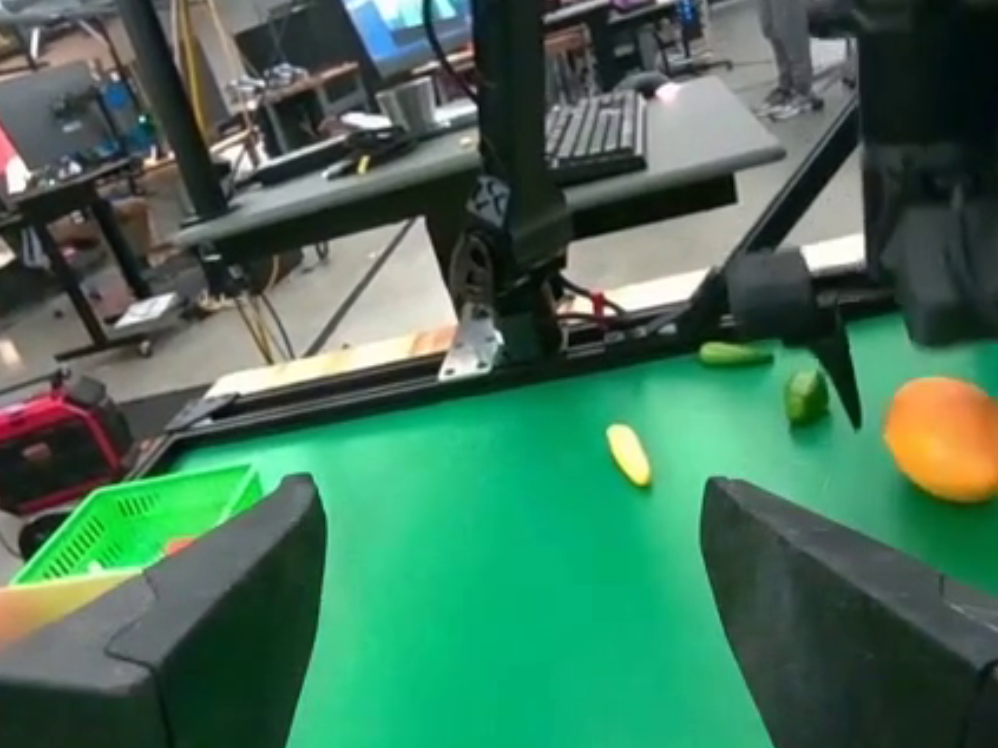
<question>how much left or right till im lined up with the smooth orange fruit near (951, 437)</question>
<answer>Right 0.238 m</answer>
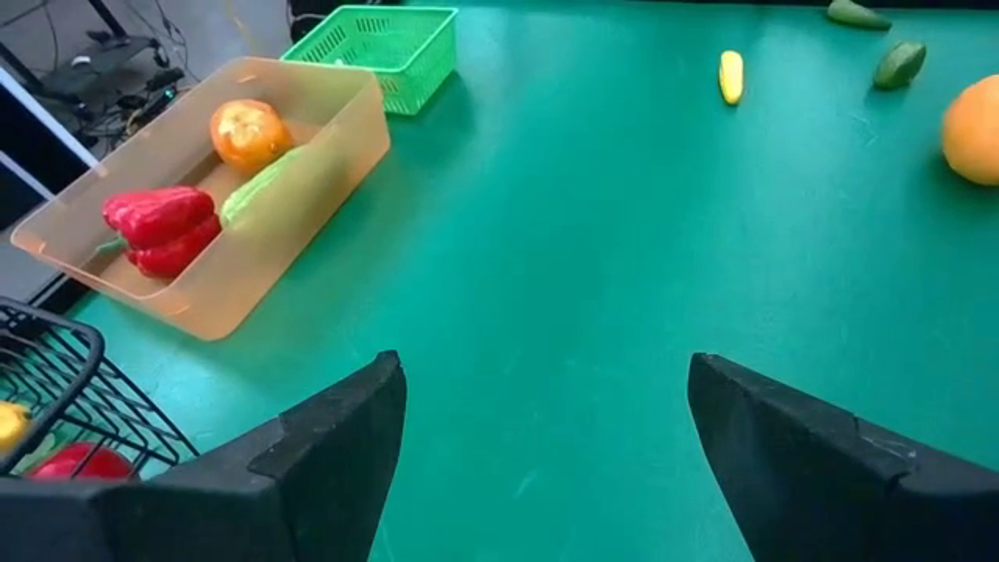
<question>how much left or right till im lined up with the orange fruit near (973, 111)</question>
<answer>Right 0.277 m</answer>
